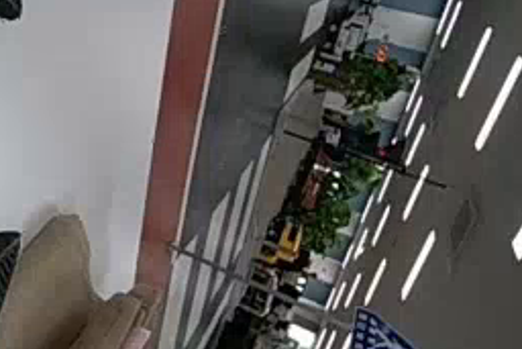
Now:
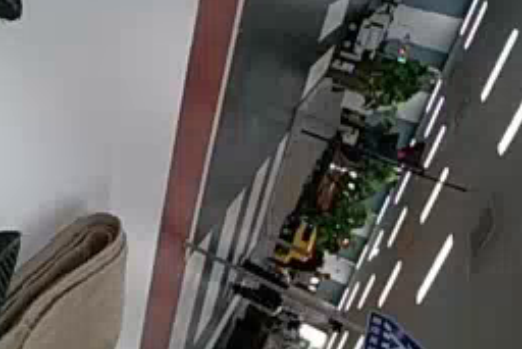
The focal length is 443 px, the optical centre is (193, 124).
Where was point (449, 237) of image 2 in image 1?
[431, 233]
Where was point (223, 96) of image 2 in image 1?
[205, 99]
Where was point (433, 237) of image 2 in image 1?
[415, 234]
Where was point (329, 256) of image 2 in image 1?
[315, 255]
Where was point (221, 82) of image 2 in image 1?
[203, 84]
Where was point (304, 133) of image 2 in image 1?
[287, 134]
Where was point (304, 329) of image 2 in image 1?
[293, 329]
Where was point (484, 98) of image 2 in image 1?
[461, 96]
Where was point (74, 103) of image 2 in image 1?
[51, 95]
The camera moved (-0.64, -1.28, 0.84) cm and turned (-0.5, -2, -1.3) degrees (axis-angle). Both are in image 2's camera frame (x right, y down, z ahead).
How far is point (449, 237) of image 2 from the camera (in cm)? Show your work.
Match in image 1: (431, 233)
Lens distortion: small
With the camera's turn undone = (431, 233) rotated by (0.5, 2, 1.3) degrees = (448, 237)
Parallax in x = 448 − 449 = -1 px, too small to triangulate
Depth by eye ≈ 642.1 cm
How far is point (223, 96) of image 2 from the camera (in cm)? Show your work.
Match in image 1: (205, 99)
Lens distortion: small
With the camera's turn undone = (205, 99) rotated by (0.5, 2, 1.3) degrees = (221, 96)
Parallax in x = 221 − 223 = -2 px, too small to triangulate
Depth by eye ≈ 332.1 cm
